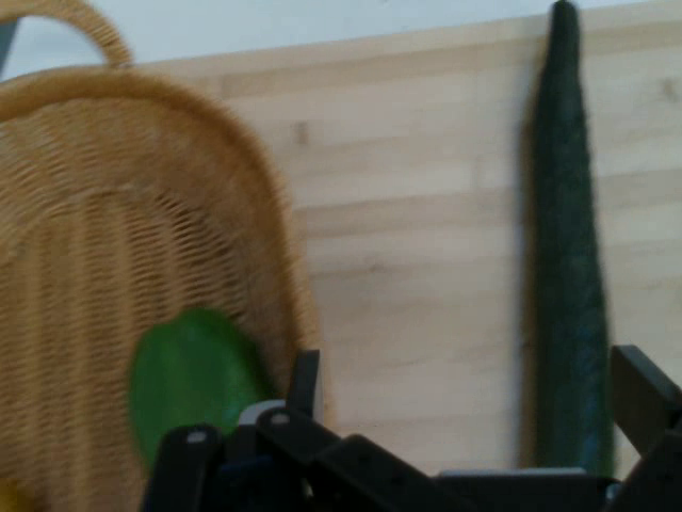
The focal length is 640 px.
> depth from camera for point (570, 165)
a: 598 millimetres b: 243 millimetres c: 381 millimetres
c
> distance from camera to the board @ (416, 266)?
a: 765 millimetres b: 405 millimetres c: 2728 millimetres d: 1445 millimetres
b
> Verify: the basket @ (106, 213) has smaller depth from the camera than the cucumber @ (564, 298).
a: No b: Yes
a
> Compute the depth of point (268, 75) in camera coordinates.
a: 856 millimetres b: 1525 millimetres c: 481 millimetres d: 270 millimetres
c
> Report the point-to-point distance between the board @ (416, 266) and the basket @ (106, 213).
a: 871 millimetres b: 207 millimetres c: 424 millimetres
b
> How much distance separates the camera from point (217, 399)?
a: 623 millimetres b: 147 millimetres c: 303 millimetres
c
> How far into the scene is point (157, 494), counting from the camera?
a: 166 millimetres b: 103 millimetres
b
